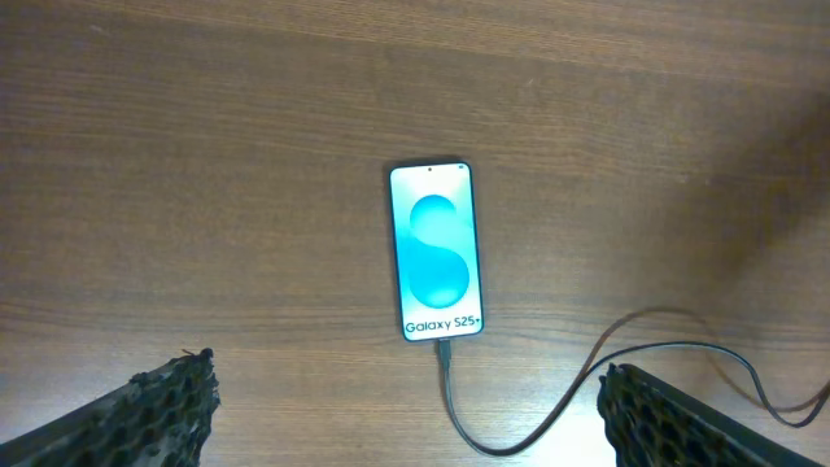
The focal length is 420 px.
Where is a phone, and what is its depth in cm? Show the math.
Pixel: (431, 188)
Opposite edges: (429, 165), (443, 337)
Apparent size = √((443 - 429)² + (337 - 165)²) = 173 px
Physical size ≈ 15.8 cm
Distance = focal length × physical size / apparent size = 420 × 15.8 / 173 = 38.4 cm
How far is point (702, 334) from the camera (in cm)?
42.7
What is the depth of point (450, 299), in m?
0.385
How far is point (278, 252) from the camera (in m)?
0.372
